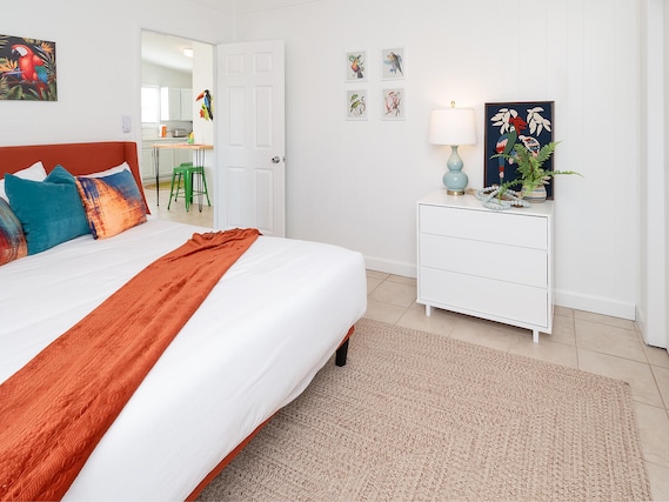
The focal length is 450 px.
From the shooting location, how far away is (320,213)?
14.2 ft

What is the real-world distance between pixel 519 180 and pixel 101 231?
101 inches

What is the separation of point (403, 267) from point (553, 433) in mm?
2193

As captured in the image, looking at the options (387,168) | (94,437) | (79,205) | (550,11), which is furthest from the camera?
(387,168)

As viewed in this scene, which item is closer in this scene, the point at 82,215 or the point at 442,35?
the point at 82,215

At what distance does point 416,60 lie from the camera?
3.59m

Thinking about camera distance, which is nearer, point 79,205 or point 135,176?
point 79,205

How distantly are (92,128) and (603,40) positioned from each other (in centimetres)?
353

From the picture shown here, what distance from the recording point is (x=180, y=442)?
111cm

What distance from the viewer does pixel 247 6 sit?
4.40 m

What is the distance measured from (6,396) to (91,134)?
2.73 m

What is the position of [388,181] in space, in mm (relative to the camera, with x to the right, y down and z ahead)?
(467, -600, 3900)

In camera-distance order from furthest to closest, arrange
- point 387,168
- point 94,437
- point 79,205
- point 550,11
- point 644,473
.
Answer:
point 387,168, point 550,11, point 79,205, point 644,473, point 94,437

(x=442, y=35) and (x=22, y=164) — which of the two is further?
(x=442, y=35)

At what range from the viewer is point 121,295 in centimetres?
165

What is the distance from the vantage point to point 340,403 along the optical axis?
207cm

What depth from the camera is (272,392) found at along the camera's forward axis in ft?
4.94

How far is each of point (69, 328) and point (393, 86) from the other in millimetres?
3125

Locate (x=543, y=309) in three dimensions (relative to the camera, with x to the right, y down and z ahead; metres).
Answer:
(1.24, 0.35, 2.69)

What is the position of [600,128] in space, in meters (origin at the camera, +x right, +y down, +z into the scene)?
(1.74, -0.80, 2.96)

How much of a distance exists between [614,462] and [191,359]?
160 centimetres

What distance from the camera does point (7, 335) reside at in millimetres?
1341

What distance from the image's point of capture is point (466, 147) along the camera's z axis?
3489 millimetres
